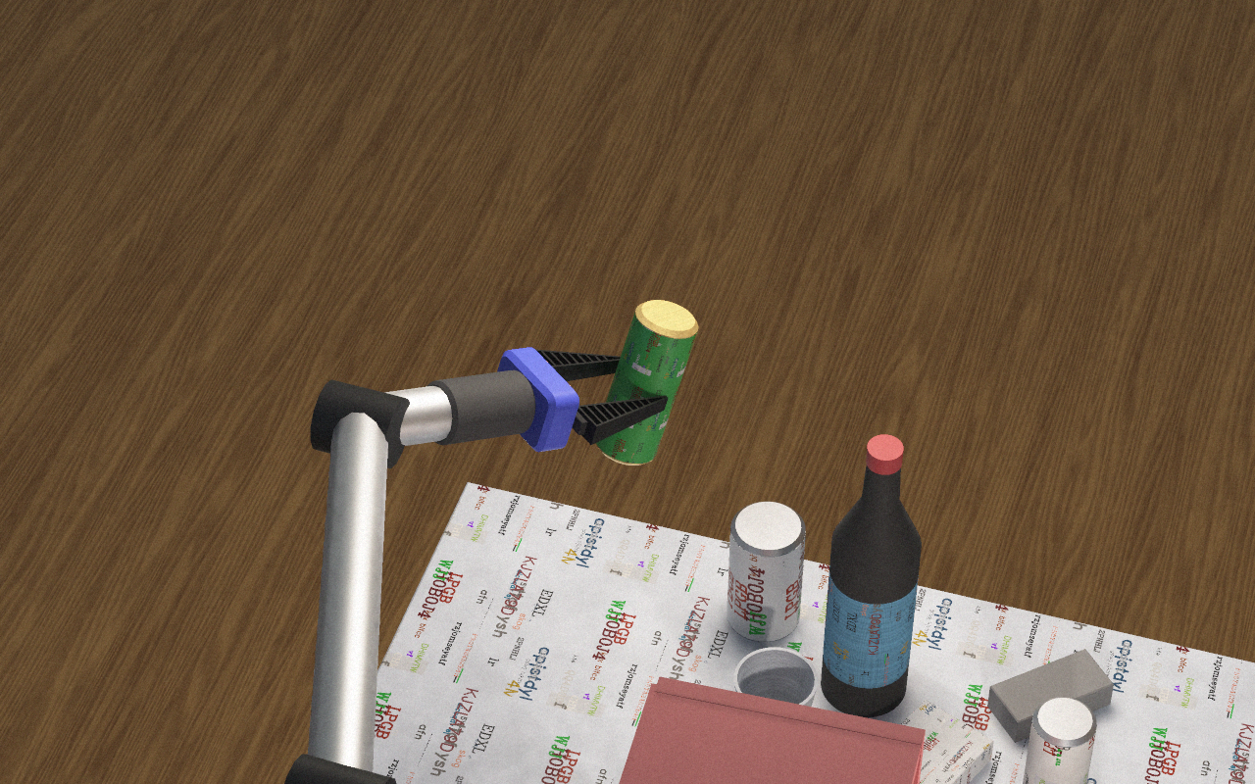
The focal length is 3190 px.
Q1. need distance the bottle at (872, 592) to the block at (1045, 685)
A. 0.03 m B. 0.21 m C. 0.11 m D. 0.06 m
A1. B

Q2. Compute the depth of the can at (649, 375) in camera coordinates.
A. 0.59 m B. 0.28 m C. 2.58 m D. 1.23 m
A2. C

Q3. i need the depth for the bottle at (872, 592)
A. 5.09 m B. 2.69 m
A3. B

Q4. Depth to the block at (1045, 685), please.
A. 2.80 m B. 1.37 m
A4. A

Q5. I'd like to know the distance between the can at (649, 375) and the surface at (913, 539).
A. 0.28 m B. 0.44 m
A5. A

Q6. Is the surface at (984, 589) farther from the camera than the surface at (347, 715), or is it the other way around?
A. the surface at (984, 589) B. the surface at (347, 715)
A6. A

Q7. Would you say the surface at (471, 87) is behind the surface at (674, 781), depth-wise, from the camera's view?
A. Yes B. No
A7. A

